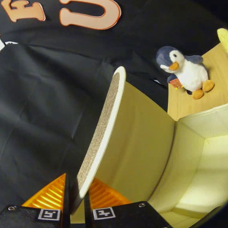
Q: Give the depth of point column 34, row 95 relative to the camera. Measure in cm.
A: 76.6
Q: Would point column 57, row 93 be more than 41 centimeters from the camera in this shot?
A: yes
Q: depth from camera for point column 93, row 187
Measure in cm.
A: 10.2
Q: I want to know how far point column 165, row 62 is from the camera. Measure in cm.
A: 37.9
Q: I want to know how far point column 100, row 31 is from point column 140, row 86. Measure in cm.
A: 49.5
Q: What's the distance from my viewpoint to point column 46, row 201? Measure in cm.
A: 6.8
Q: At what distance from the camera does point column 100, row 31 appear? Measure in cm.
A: 62.6
